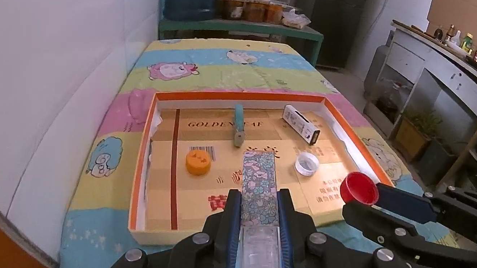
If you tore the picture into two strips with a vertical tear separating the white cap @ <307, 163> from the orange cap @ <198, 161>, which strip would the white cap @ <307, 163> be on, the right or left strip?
Right
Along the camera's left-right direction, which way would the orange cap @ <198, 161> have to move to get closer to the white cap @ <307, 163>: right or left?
Right
